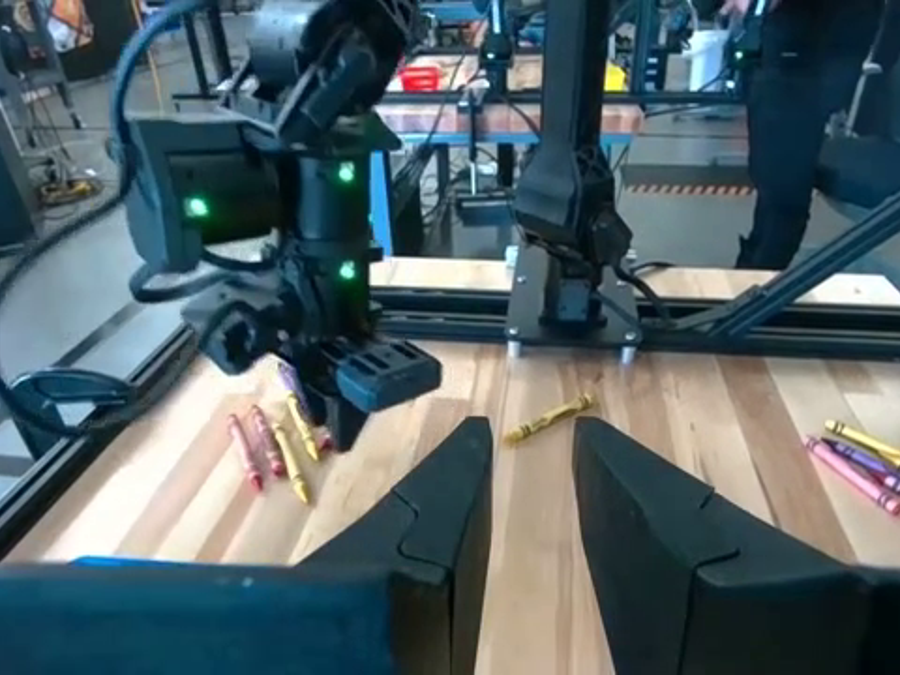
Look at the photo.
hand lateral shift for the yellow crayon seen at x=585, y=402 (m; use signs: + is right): 0.07
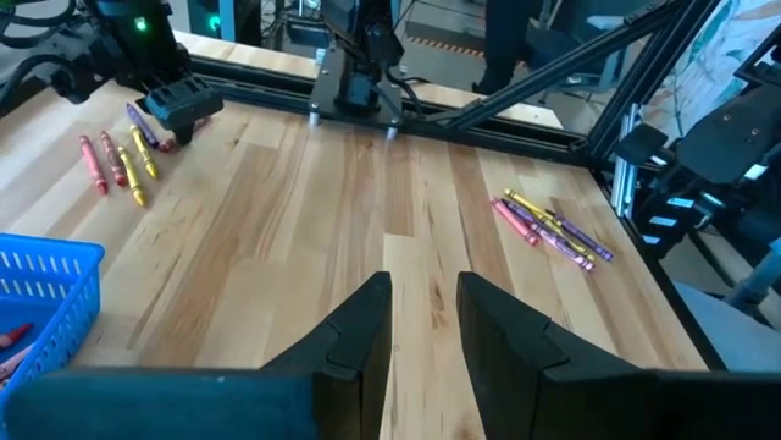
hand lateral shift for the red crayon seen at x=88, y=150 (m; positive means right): -0.32
